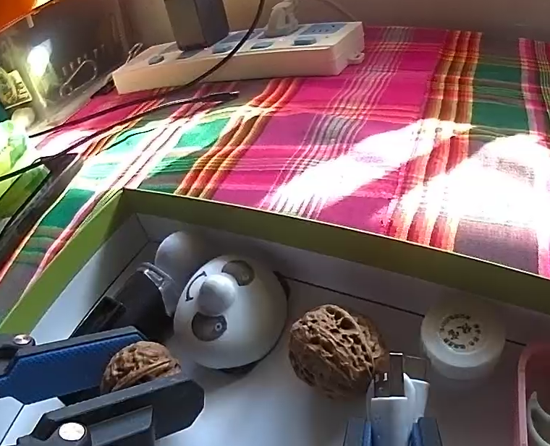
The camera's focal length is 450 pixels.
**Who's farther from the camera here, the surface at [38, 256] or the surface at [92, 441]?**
surface at [38, 256]

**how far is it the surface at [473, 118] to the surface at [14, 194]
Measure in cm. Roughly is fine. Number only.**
36

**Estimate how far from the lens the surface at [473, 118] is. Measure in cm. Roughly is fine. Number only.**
25

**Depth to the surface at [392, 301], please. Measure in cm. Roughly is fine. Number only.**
15

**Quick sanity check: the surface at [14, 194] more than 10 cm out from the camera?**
yes

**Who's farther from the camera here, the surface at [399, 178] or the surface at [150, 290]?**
surface at [399, 178]

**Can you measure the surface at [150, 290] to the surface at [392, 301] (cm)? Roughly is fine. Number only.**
9

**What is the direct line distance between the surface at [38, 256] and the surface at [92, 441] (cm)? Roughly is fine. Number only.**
19

